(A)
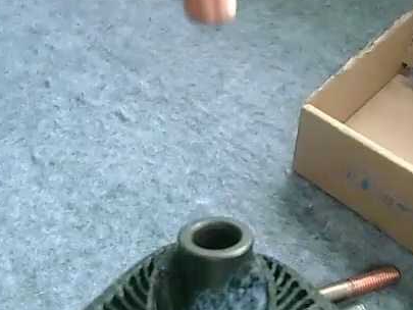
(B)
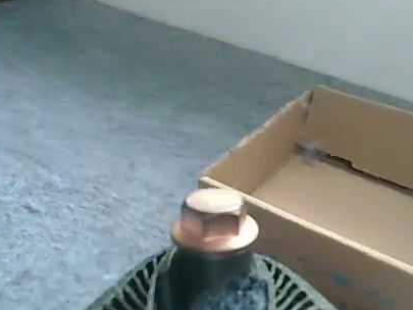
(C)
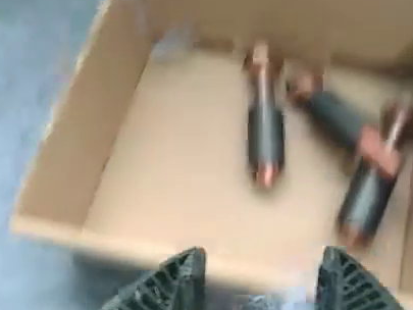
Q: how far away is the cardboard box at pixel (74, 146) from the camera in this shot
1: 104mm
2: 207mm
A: 2
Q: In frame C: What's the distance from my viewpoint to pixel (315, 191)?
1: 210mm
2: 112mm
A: 1
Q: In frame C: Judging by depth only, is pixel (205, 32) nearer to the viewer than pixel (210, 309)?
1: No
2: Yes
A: 1
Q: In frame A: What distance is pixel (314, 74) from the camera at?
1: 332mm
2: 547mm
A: 1
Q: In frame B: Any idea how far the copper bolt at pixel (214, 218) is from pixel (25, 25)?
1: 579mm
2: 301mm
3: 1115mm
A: 1
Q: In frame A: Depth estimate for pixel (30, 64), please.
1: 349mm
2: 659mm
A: 1
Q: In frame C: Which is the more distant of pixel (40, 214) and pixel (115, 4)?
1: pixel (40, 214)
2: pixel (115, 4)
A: 2
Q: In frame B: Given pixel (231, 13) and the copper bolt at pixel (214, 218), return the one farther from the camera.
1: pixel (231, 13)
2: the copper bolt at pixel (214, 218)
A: 1
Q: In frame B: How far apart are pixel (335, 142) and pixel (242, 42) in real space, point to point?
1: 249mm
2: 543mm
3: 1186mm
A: 1
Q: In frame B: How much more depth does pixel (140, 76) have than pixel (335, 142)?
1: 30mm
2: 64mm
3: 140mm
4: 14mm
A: 3
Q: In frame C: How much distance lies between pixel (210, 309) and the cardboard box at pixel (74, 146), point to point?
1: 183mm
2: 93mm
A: 2
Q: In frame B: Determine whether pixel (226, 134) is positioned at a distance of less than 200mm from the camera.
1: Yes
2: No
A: 2
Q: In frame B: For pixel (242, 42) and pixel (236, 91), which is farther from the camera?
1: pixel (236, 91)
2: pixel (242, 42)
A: 2
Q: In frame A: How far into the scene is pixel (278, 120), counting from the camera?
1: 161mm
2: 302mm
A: 2
